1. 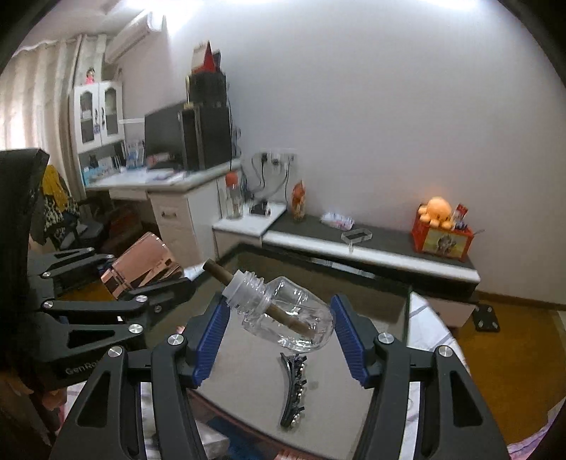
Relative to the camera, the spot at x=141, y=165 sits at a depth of 162.3cm.
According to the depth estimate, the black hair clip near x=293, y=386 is 18.9cm from the camera.
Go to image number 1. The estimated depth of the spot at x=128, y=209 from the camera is 195.7cm.
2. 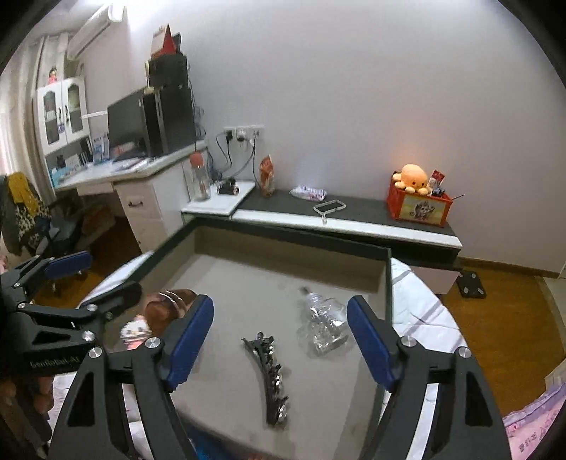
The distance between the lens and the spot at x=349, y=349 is 19.2cm.
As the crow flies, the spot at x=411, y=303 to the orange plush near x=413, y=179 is 85.2cm.
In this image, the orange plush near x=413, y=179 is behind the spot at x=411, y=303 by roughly 61.6cm.
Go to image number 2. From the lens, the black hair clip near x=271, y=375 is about 16.6cm away.
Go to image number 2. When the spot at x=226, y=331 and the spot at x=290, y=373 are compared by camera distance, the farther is the spot at x=226, y=331.
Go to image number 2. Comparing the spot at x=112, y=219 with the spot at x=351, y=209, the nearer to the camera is the spot at x=351, y=209.
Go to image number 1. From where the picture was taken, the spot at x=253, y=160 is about 128.9cm away.
